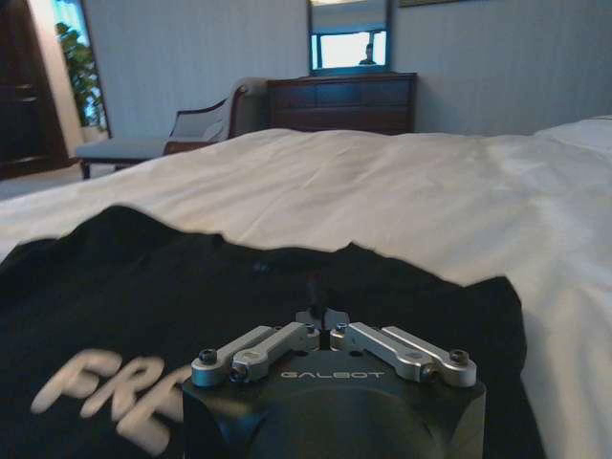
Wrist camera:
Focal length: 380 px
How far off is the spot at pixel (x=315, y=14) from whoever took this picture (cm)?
Roughly 314.8 cm.
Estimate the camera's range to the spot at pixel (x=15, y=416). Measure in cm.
22.7 cm or so.
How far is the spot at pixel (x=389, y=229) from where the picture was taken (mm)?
470 mm, roughly.
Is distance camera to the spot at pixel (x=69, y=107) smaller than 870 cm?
Yes.
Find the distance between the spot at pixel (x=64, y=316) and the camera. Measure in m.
Depth: 0.310 m.
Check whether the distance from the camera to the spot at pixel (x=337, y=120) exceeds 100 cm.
Yes.
